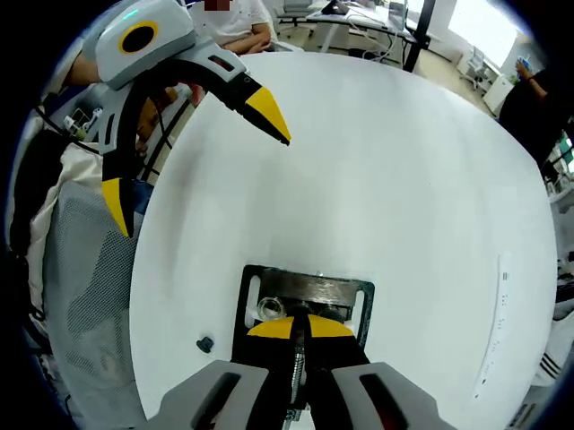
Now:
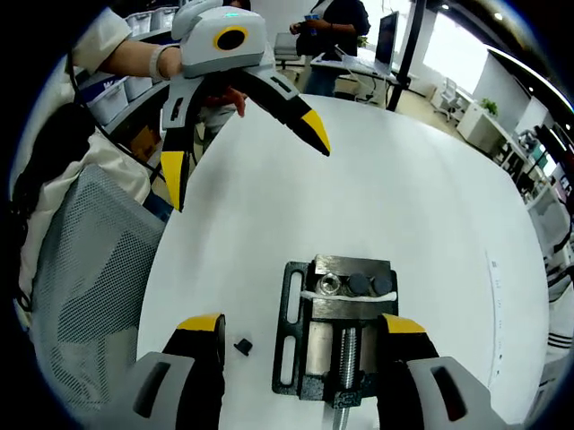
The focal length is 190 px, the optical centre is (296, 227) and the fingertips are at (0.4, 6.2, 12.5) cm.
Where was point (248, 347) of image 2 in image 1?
[209, 345]
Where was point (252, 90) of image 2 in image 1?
[192, 76]
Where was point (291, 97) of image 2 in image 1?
[232, 77]
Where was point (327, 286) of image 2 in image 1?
[267, 310]
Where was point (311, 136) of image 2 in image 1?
[263, 123]
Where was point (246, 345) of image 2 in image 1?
[207, 343]
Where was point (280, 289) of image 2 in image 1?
[238, 293]
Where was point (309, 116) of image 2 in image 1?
[257, 97]
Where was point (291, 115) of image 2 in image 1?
[237, 98]
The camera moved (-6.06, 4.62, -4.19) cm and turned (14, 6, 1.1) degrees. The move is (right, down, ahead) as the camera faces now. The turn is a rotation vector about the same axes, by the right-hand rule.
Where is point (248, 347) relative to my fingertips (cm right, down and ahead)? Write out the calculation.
In image 1: (209, 345)
Lens distortion: too large to triangulate
Depth ≈ 16.0 cm
Right of the camera ≈ -4.9 cm
Down from the camera ≈ 12.1 cm
From the fingertips = (right, down, depth) - fingertips = (-4.9, 12.1, 16.0) - (0.4, 6.2, 12.5) = (-5.3, 5.9, 3.5) cm
Is that point where the fingertips would close? no
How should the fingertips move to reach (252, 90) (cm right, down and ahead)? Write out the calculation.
In image 1: (192, 76)
Lens distortion: too large to triangulate
Depth ≈ 15.4 cm
Right of the camera ≈ -4.6 cm
Down from the camera ≈ -14.1 cm
From the fingertips = (right, down, depth) - fingertips = (-4.6, -14.1, 15.4) - (0.4, 6.2, 12.5) = (-5.0, -20.3, 2.9) cm
Is that point where the fingertips would close? no
